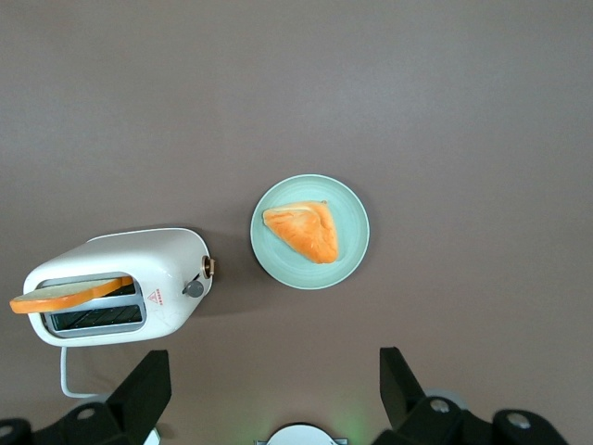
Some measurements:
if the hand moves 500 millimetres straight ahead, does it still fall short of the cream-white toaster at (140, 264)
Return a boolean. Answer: false
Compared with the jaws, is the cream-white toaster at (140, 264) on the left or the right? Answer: left
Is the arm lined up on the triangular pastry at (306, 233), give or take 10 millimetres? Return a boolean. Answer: false
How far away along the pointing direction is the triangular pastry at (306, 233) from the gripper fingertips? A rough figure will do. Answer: around 426 millimetres
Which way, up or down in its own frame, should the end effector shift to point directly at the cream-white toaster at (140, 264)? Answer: down
